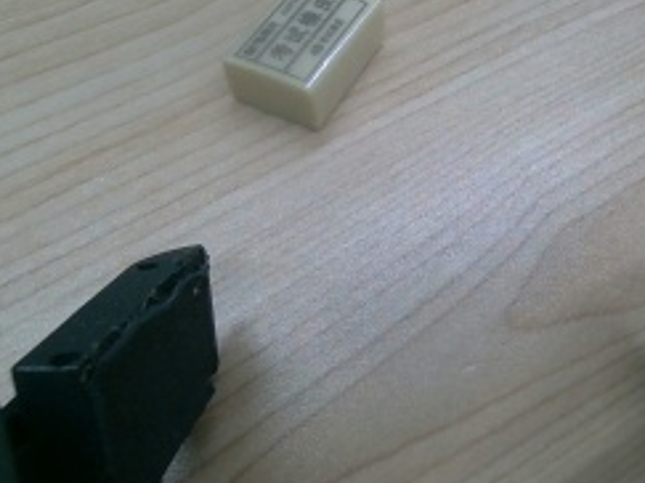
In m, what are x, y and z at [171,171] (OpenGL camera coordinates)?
(-0.032, 0.015, -0.127)

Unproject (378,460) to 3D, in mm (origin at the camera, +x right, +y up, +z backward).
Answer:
(9, -36, -94)

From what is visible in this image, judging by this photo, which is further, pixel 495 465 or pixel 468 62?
pixel 468 62

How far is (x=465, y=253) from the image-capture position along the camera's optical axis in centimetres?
11.1

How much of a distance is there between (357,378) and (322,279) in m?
0.020

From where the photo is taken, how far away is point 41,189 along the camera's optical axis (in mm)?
127

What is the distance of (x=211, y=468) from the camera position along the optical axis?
0.097 metres

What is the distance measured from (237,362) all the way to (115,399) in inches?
1.55

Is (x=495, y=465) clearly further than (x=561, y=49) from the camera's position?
No

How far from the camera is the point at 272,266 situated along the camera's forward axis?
0.114 meters

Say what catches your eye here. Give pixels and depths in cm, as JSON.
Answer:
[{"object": "small cream eraser", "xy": [306, 49], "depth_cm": 12.3}]

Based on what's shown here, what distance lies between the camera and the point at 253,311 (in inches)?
4.31

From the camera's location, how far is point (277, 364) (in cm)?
10.4

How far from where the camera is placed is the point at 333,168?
0.123 meters

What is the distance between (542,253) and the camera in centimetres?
10.9

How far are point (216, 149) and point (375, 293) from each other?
49 mm

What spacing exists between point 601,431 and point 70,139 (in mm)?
123

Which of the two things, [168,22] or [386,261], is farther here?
[168,22]
